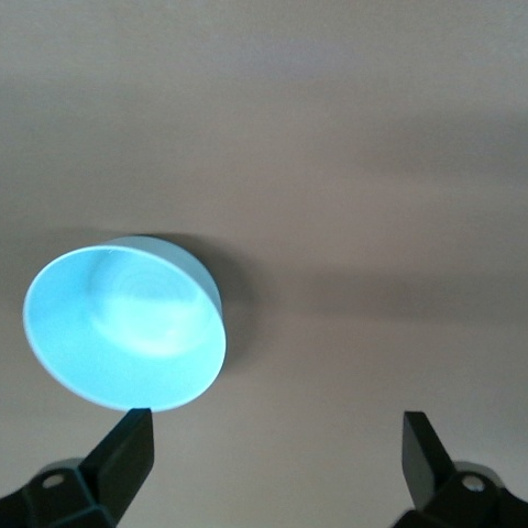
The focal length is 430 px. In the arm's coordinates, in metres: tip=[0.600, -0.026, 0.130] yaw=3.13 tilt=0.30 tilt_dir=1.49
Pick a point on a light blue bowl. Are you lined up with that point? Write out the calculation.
Light blue bowl: at (124, 323)
Where the gripper would land: (295, 274)
Offset right in the image ≈ -0.123 m
Offset up in the image ≈ -0.038 m
Image right, in the arm's axes = (cos(yaw), sin(yaw)) = (cos(3.13), sin(3.13)) = (-1.000, 0.012)
Image up, in the arm's axes = (-sin(yaw), cos(yaw)) = (-0.012, -1.000)
Move = offset right × image right + offset up × image up = -0.123 × (-1.000, 0.012) + (-0.038) × (-0.012, -1.000) = (0.123, 0.037) m
Goal = tip + move = (0.600, -0.026) + (0.123, 0.037) = (0.723, 0.011) m
Distance to move = √(0.123² + 0.037²) = 0.128 m
Lined up (within 0.02 m)? 0.128 ≥ 0.02, so no
